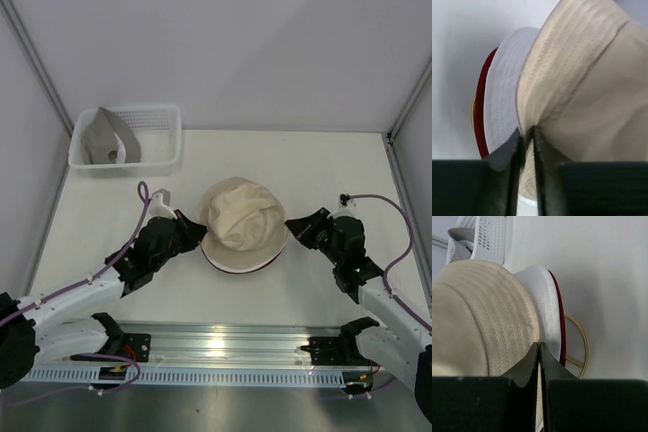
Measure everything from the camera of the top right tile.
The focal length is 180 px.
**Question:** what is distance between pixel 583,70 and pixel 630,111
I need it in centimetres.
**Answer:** 6 cm

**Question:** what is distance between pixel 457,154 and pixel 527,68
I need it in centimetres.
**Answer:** 18 cm

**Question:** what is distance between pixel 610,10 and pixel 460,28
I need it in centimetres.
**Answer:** 22 cm

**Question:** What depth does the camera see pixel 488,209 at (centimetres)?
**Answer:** 5 cm

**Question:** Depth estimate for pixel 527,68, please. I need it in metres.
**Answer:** 0.14 m

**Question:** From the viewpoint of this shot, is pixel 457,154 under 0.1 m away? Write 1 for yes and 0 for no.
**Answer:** 0

